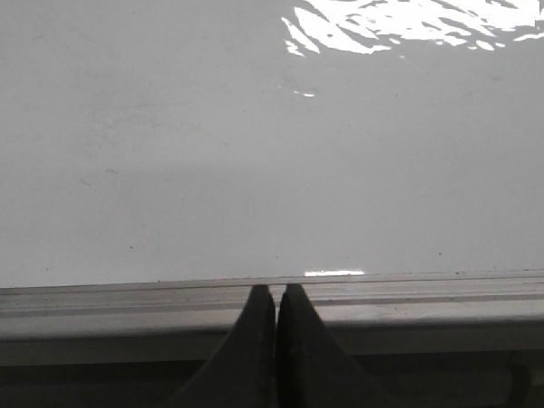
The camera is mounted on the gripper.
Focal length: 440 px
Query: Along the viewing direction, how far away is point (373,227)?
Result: Depth: 0.175m.
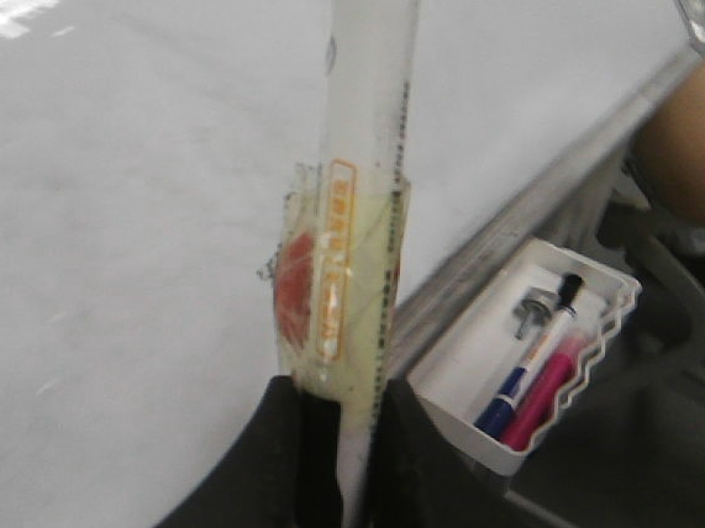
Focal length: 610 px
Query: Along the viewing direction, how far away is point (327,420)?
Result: Depth: 0.098m.
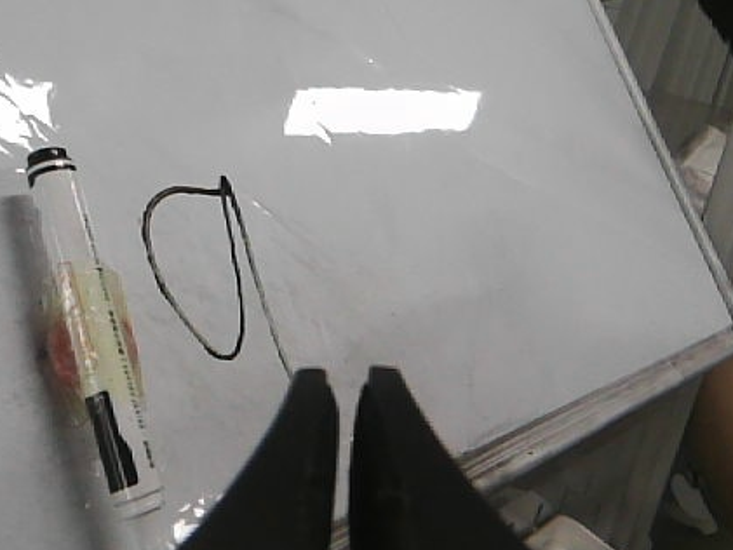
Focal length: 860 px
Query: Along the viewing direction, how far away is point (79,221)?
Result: Depth: 0.264m.
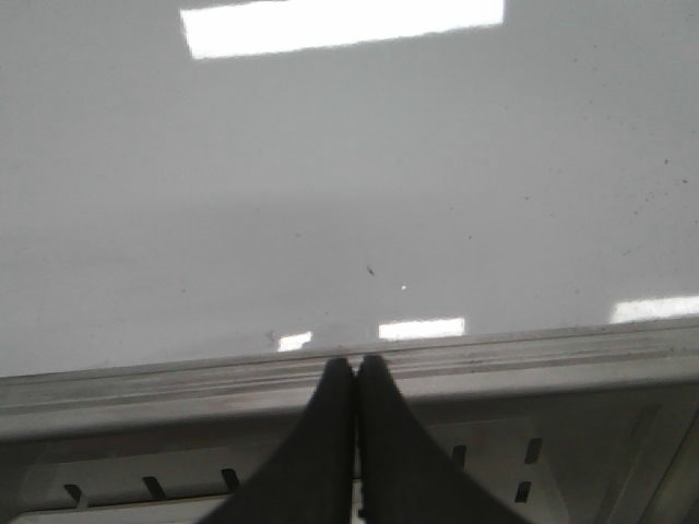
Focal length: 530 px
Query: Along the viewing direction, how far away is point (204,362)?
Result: Depth: 0.181m.
